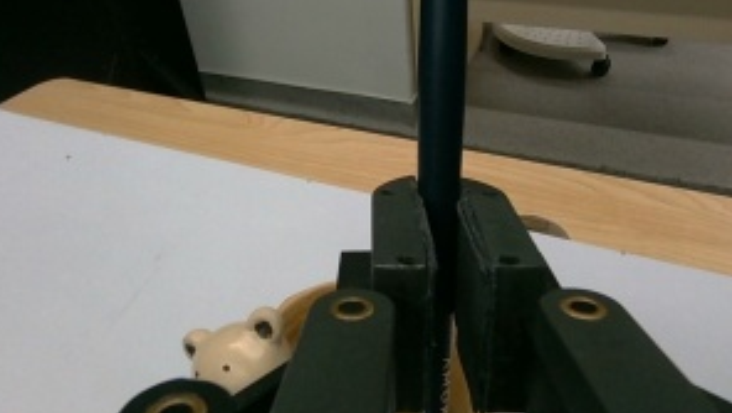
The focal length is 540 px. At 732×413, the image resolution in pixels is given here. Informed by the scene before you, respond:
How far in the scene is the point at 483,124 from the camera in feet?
5.19

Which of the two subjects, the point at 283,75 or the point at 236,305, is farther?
the point at 283,75

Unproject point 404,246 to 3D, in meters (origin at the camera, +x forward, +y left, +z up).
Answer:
(0.082, -0.006, -0.006)

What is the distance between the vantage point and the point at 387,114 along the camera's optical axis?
59.48 inches

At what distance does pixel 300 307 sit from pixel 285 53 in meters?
1.50

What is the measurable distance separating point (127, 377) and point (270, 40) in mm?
1444

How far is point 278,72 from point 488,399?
164.1 centimetres

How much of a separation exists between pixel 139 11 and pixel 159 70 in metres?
0.16

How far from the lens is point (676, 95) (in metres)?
1.60

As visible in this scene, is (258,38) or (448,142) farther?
(258,38)

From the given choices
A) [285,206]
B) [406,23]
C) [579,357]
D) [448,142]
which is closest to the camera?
[579,357]

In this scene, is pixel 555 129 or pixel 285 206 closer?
pixel 285 206

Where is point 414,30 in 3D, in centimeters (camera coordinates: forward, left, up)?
(140.1, -12.8, 46.4)

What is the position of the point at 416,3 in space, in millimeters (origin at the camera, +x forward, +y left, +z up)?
(1355, -131, 519)

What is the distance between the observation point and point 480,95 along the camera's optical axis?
1723 millimetres

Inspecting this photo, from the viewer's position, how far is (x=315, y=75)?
62.83 inches

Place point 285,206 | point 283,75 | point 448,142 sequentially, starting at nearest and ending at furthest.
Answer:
point 448,142
point 285,206
point 283,75

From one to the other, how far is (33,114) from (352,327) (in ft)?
1.89

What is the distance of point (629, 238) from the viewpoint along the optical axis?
32.6cm

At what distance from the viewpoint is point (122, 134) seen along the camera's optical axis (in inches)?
19.17

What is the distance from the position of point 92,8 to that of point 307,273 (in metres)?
1.23

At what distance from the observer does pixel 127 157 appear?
41.7cm

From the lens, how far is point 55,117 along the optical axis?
0.53m
